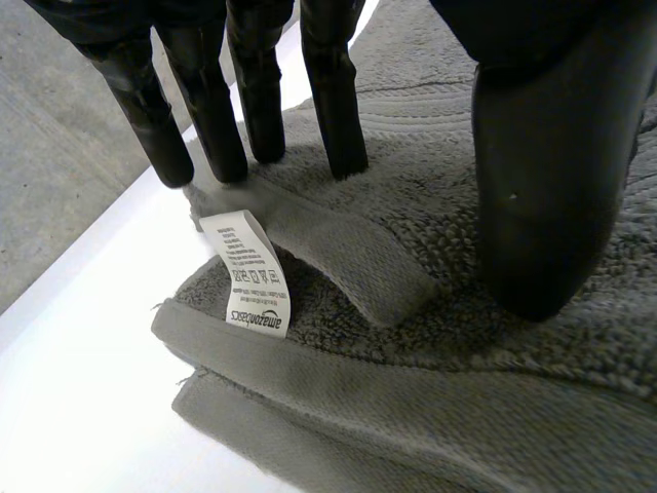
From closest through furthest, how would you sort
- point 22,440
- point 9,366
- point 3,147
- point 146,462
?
point 146,462
point 22,440
point 9,366
point 3,147

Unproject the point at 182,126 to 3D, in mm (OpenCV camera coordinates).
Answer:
(-231, -193, 630)

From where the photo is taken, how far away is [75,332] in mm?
304

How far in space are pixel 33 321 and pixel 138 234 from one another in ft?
0.436

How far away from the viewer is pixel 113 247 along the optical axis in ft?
1.352

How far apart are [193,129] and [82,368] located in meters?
0.443

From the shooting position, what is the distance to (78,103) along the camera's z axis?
53.8 centimetres

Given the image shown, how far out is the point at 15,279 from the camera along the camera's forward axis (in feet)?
1.664

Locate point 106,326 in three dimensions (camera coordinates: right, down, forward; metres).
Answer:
(-0.157, 0.053, 0.281)

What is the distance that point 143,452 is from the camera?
170 millimetres

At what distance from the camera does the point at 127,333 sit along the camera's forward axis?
0.255 meters

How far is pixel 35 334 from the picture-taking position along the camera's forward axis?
0.358 m

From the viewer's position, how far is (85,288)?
0.369 metres

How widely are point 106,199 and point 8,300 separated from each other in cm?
17.4

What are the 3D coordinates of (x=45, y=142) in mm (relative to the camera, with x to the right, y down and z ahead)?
(-368, -140, 518)

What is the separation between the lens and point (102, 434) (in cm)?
19.2

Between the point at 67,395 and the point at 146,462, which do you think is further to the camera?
the point at 67,395

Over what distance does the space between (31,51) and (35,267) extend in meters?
0.272

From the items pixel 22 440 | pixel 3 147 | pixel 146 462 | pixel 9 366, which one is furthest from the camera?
pixel 3 147

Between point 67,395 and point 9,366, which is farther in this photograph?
point 9,366

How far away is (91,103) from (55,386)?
43.8 centimetres

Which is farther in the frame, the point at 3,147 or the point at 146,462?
the point at 3,147

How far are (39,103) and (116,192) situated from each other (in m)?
0.140
